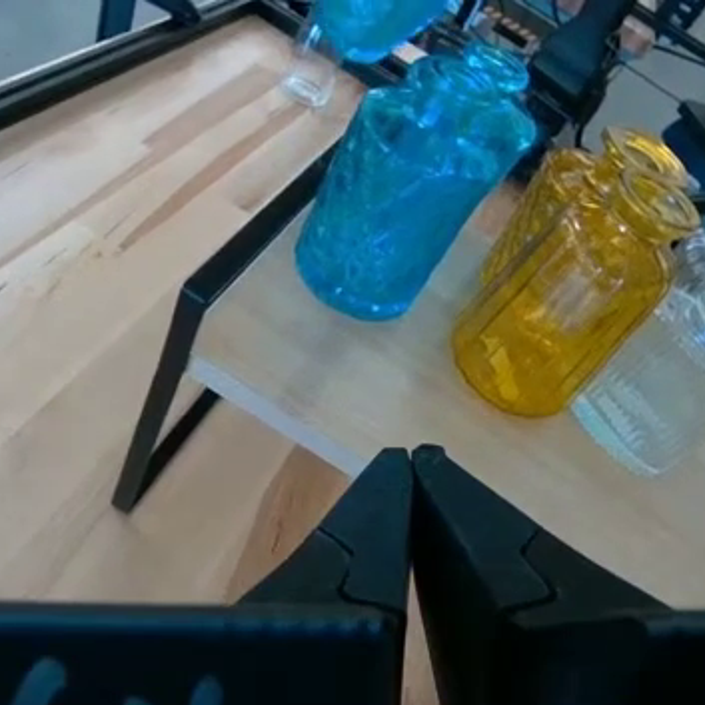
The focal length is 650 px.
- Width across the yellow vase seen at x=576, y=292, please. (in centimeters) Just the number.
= 5.4
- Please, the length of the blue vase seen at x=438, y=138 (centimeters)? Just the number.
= 11.5
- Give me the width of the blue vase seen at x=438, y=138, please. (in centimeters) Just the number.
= 6.3
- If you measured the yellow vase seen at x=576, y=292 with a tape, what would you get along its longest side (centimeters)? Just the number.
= 11.4
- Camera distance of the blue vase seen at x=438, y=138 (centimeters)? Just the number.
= 25.4
